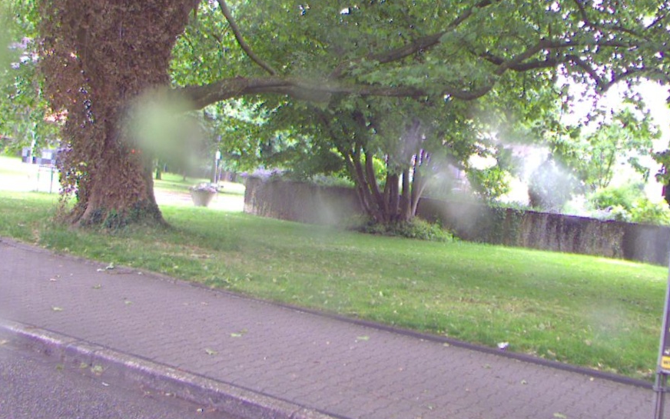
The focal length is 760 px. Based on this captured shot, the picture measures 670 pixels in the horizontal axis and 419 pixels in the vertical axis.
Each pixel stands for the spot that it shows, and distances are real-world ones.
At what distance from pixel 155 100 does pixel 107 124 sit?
941mm

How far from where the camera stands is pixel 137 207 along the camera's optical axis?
535 inches

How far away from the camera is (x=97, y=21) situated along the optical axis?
12.0m

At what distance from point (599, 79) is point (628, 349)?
30.3 feet

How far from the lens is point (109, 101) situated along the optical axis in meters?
13.1

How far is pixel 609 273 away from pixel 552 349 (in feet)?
37.8

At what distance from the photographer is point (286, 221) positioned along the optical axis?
27.8m

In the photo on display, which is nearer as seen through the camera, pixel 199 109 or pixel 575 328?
pixel 575 328

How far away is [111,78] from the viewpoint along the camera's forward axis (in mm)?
12774

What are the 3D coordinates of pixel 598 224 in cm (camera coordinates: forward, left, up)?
(2497, -878, -46)

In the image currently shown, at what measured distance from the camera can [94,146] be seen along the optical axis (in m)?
13.7

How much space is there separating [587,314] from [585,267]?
9090mm

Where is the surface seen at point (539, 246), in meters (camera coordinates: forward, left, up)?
(25.74, -7.03, -1.22)

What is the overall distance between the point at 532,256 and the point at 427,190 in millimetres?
7598

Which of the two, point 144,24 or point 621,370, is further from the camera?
point 144,24

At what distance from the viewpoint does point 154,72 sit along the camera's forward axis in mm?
13771

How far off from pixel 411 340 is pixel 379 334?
382 millimetres

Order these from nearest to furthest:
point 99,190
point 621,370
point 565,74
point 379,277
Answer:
1. point 621,370
2. point 379,277
3. point 99,190
4. point 565,74

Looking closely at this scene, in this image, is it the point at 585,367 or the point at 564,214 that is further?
the point at 564,214

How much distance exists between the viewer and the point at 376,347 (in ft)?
24.4

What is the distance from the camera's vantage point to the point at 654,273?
766 inches

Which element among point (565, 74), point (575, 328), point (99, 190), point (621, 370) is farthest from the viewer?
point (565, 74)

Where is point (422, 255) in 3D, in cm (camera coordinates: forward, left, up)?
(1788, -208, -106)
